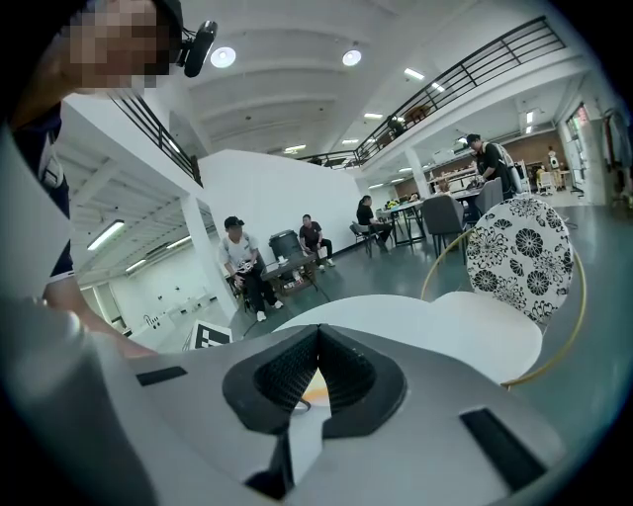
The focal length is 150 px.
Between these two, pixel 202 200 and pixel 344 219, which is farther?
pixel 344 219

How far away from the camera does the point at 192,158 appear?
8.771 ft

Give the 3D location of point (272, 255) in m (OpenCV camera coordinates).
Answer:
(-1.005, 0.096, 3.202)

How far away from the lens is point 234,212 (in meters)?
2.967

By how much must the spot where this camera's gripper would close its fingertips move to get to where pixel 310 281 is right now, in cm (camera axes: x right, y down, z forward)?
(-9.5, 32.2, 173.2)

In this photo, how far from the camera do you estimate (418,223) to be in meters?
2.696

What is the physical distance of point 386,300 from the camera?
0.358 m

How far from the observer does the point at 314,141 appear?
587.6 cm

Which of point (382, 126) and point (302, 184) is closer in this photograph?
point (302, 184)

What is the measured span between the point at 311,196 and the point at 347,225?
1197 mm

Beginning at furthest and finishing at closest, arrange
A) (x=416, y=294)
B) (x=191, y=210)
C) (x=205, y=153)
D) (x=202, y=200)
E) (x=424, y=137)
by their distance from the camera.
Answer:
(x=205, y=153) > (x=424, y=137) > (x=202, y=200) > (x=191, y=210) > (x=416, y=294)

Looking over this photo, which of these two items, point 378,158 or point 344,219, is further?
point 378,158

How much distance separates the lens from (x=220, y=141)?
420.3 cm

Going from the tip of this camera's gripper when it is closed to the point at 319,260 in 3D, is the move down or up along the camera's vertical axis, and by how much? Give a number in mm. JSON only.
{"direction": "down", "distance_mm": 149}

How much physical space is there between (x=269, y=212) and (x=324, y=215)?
1.303 meters

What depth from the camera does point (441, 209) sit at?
119.9 cm

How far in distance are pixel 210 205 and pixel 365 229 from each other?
334.0 centimetres

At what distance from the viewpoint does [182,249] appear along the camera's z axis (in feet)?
13.293

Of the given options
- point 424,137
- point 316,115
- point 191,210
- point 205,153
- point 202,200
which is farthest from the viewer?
point 316,115

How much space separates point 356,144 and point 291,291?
7.294m

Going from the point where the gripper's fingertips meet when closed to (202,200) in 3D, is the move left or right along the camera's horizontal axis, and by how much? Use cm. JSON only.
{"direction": "left", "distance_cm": 236.3}

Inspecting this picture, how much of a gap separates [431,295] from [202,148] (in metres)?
6.446

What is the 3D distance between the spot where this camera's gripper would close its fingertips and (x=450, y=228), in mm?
1772

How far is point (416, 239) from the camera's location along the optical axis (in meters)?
2.701

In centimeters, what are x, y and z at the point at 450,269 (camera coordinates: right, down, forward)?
(147.9, 20.4, 134.8)

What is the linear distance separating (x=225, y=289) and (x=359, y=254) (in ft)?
9.159

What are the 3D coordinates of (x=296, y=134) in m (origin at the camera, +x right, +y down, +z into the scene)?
(-0.923, -4.880, 5.317)
